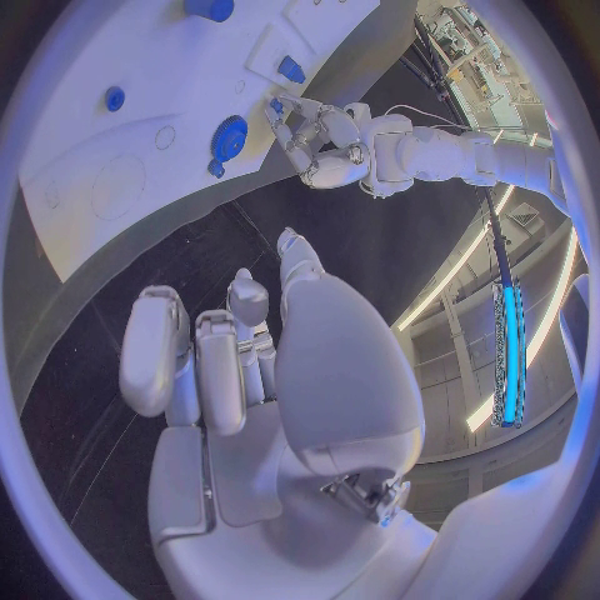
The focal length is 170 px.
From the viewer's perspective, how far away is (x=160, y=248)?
0.602 metres

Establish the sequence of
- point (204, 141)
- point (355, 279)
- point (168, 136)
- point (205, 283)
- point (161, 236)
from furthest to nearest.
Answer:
point (355, 279) > point (205, 283) > point (161, 236) > point (204, 141) > point (168, 136)

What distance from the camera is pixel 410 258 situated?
870 millimetres

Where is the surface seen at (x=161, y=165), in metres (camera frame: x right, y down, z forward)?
(-0.151, -0.123, 0.135)

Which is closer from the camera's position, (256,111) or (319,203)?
(256,111)

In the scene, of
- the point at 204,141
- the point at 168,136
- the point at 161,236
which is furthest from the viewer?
the point at 161,236

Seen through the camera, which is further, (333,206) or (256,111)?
(333,206)

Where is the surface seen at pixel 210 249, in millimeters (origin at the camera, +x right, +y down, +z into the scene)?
(-408, -196, 757)

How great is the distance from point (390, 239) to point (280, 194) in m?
0.639

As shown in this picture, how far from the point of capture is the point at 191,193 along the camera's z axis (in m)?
0.220

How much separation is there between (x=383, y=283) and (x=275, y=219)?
0.729 meters

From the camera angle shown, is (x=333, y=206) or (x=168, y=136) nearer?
(x=168, y=136)

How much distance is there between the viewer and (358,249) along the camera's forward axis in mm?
905

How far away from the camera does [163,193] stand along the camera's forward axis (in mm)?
164

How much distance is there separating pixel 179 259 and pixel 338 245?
2.668ft

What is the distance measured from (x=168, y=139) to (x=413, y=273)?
1.201m

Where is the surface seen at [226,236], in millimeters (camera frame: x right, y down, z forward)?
(-353, -264, 828)

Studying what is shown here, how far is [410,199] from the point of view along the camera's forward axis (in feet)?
2.326

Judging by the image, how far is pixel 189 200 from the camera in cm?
22.9

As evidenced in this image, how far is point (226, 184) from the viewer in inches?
11.61

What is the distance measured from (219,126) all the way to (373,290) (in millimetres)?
1065

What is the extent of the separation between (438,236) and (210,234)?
1282mm

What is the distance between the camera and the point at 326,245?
92.0 centimetres
